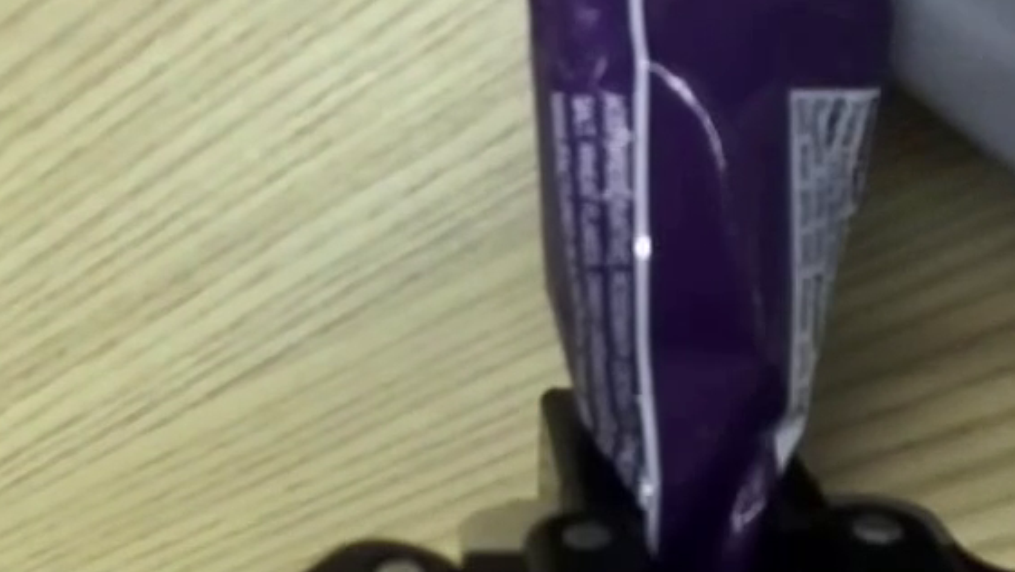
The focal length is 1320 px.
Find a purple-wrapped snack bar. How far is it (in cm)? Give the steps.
Pixel: (720, 169)
Edge pixels: (542, 248), (855, 208)
Apparent size = √((855 − 542)² + (248 − 208)²) = 316 px
True size ≈ 3.1 cm
Distance = focal length × true size / apparent size = 1320 × 3.1 / 316 = 12.9 cm
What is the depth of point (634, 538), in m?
0.123
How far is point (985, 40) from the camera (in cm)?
14.9
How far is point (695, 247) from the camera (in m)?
0.124
